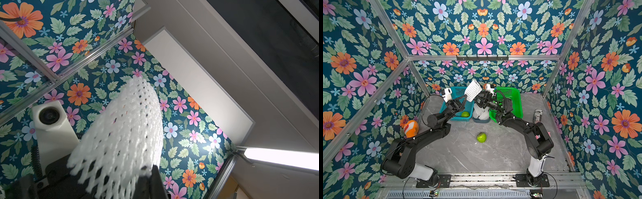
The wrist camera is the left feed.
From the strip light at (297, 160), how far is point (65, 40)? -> ~109.0 centimetres
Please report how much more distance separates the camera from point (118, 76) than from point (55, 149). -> ~64.3 centimetres
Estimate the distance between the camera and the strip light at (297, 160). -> ~62.5 centimetres
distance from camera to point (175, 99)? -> ~89.9 centimetres
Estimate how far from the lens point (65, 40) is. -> ~54.3 centimetres
